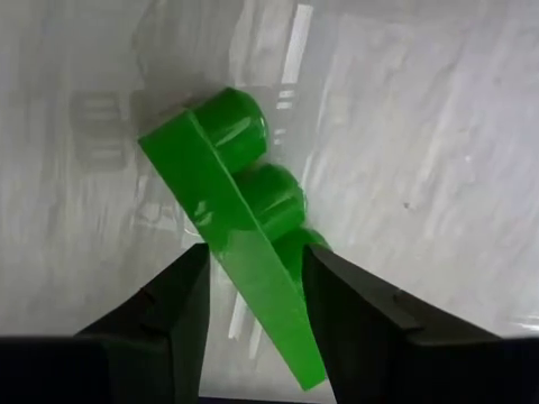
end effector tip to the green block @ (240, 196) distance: 24 millimeters
